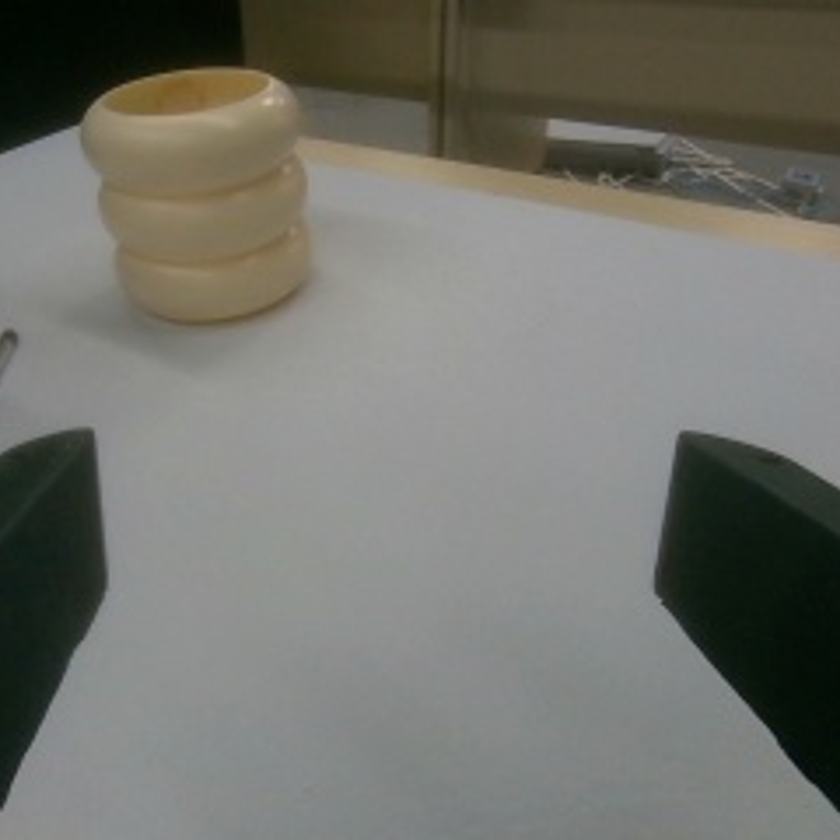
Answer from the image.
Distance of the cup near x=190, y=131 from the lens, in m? 0.320 metres
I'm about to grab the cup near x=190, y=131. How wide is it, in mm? 97 millimetres
